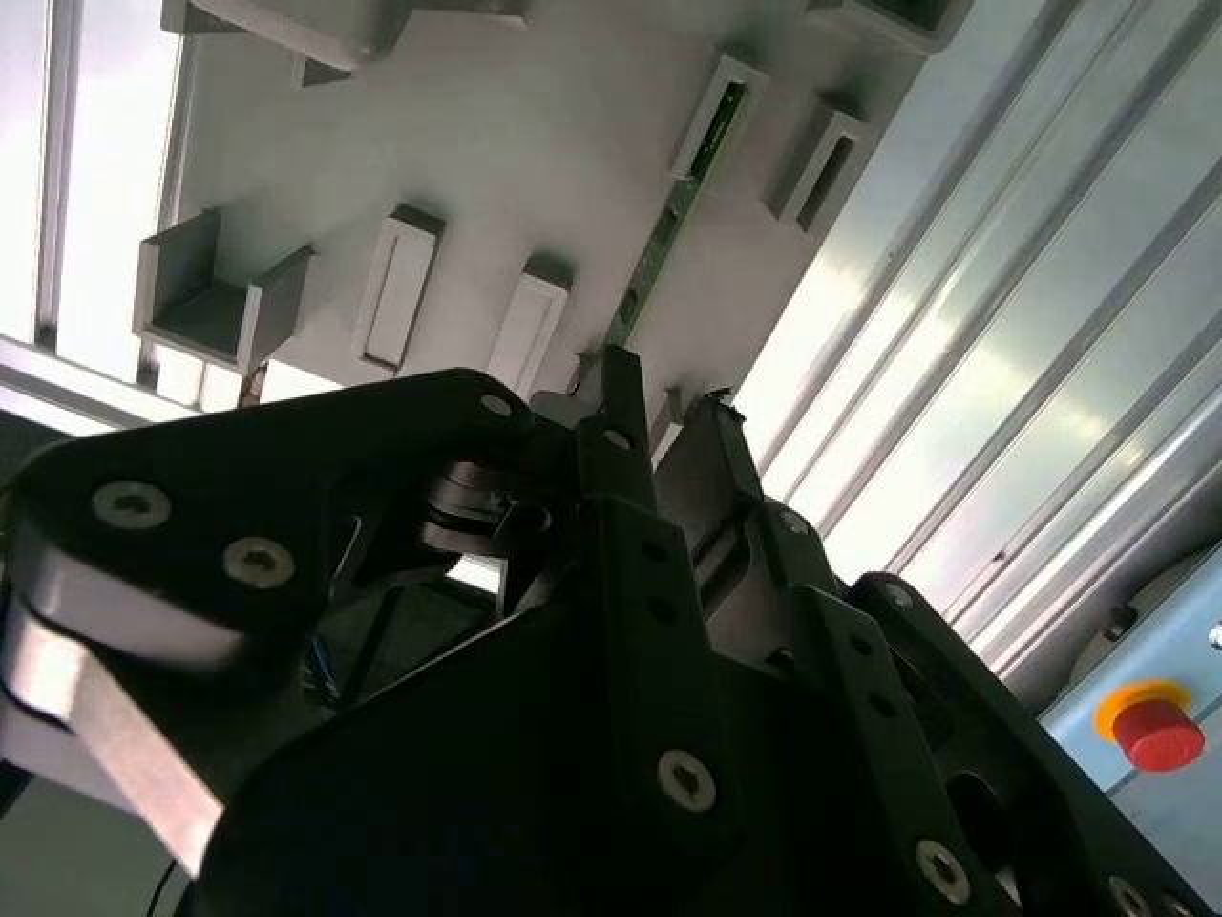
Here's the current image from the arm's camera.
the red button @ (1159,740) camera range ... 29cm
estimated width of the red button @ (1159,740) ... 3cm
